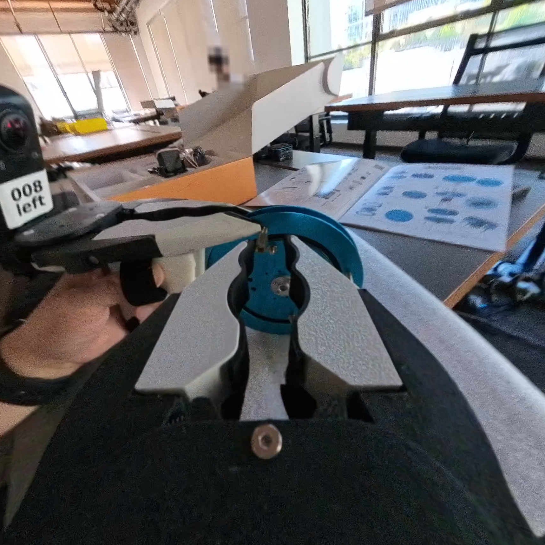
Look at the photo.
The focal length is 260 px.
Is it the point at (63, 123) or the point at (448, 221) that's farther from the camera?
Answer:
The point at (63, 123).
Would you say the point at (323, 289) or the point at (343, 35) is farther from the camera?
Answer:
The point at (343, 35).
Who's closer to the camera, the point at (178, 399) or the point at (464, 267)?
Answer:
The point at (178, 399).
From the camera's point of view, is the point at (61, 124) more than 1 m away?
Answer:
Yes.
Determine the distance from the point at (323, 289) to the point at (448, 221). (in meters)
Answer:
About 0.362 m.
